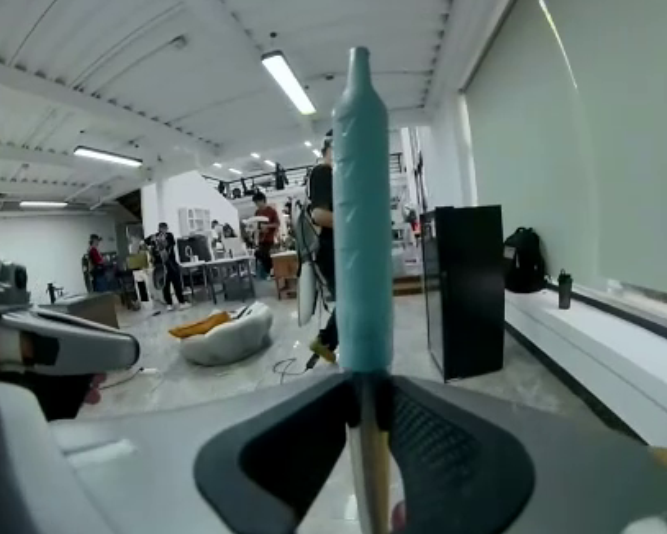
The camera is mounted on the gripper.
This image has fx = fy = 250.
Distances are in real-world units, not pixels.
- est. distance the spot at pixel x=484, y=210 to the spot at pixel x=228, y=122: 3.83 meters.
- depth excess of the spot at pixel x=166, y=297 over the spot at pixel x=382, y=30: 2.56 meters.
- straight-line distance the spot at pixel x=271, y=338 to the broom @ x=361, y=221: 2.67 meters.
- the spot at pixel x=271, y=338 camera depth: 2.56 meters.
